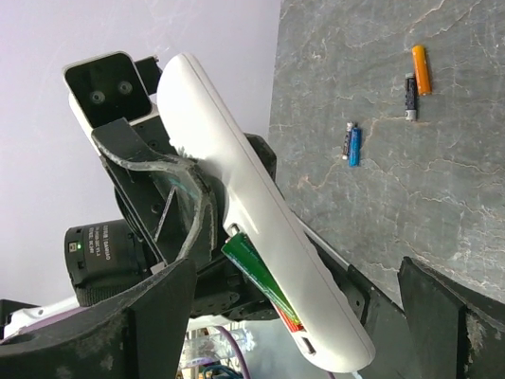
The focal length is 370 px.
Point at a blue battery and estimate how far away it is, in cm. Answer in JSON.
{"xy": [356, 133], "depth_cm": 41.5}
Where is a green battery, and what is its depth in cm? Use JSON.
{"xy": [239, 249], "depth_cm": 14.5}
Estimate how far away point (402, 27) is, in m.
0.35
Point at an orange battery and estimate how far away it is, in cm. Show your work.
Pixel: (423, 88)
Edge pixels: (417, 45), (424, 94)
Size in pixels = sqrt((424 - 417)^2 + (94 - 45)^2) = 49 px
True size ≈ 4.4 cm
Distance from the camera = focal length * true size / size in pixels = 370 * 4.4 / 49 = 33.2 cm
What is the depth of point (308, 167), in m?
0.53
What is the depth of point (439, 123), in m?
0.32
